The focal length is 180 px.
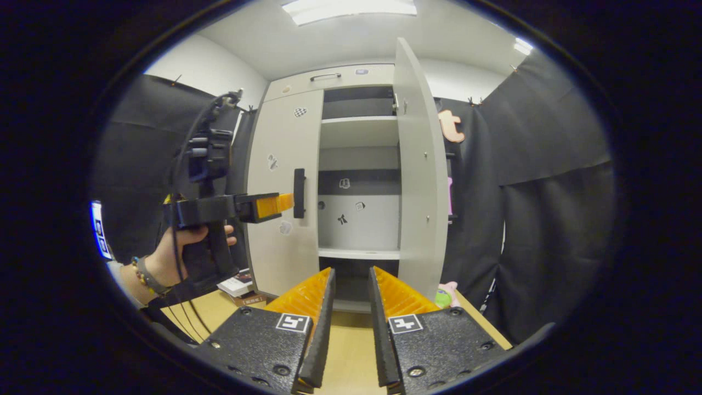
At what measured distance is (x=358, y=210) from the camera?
75.3 centimetres

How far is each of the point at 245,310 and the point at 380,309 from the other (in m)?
0.07

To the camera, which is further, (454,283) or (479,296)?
(479,296)

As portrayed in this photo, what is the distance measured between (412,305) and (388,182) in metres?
0.67

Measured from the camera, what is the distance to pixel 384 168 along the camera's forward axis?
716 millimetres

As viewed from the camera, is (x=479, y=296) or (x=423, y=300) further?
(x=479, y=296)

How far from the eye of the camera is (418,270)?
0.843 ft

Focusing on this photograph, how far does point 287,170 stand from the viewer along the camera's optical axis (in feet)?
1.59

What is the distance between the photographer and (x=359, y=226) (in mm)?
754

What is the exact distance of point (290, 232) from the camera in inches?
19.22

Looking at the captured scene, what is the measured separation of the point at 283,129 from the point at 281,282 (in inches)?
22.40

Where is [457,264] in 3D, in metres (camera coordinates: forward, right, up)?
(0.900, 0.663, -0.450)

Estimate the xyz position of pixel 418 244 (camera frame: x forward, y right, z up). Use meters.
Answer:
(0.277, 0.112, -0.083)

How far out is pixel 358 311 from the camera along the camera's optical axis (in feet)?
1.71

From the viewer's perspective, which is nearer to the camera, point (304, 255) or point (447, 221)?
point (447, 221)

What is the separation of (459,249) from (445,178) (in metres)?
0.96

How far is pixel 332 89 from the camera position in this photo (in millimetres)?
489
